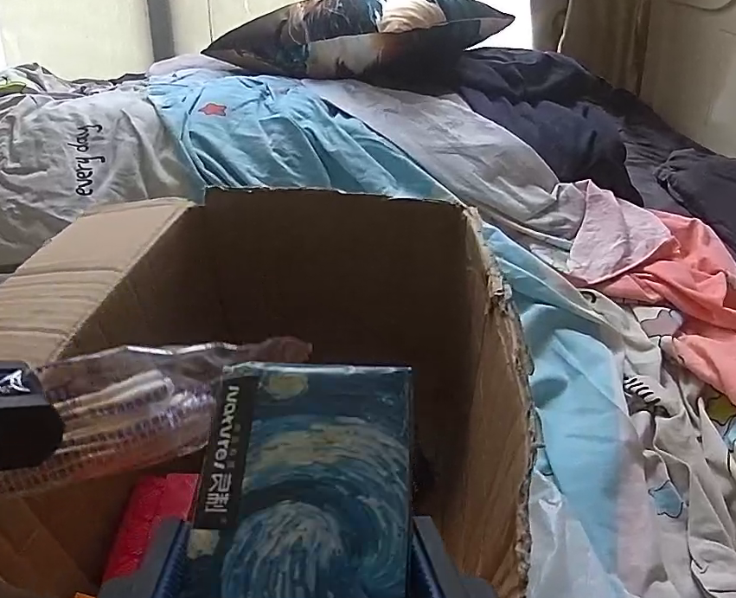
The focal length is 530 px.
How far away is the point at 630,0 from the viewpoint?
1.171 m

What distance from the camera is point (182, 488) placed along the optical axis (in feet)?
0.743

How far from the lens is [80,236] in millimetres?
272

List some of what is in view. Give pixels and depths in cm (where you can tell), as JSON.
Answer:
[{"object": "dark printed pillow", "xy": [364, 25], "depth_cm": 66.0}, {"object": "red pack", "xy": [152, 518]}]

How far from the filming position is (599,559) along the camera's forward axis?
24.1cm

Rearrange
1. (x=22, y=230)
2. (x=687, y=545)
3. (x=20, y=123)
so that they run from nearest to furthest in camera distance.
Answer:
1. (x=687, y=545)
2. (x=22, y=230)
3. (x=20, y=123)

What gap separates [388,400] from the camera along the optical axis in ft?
0.376

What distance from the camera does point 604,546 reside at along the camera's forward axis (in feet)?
0.893

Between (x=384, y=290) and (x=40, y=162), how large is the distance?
47.1cm

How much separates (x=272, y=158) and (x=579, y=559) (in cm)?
49.7

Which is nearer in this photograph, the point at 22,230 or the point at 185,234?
the point at 185,234

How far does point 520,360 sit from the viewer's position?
17.9 cm

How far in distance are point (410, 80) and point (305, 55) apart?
16.4 centimetres

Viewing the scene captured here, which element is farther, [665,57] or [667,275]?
[665,57]

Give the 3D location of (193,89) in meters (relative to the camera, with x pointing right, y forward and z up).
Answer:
(-0.226, 0.666, 0.297)

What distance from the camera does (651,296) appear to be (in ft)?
1.654

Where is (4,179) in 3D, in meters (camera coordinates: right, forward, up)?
(-0.421, 0.518, 0.165)

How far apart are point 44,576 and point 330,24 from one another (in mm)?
748
